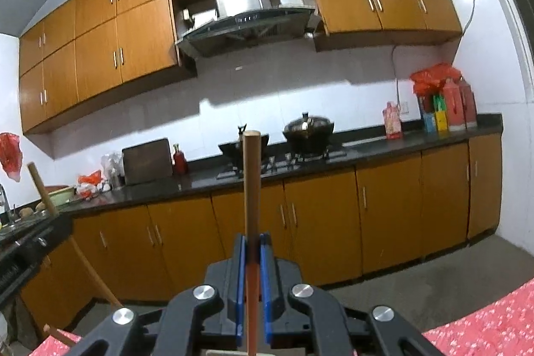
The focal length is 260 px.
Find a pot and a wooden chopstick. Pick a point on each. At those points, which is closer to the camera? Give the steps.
Pot: pixel (308, 134), depth: about 145.5 cm
Wooden chopstick: pixel (254, 233), depth: about 10.7 cm
Depths: 10.7 < 145.5
Closer to the camera: wooden chopstick
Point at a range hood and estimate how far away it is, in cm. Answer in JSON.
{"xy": [247, 21], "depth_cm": 130.4}
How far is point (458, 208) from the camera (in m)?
1.238
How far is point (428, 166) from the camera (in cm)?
121.6
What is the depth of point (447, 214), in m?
1.253
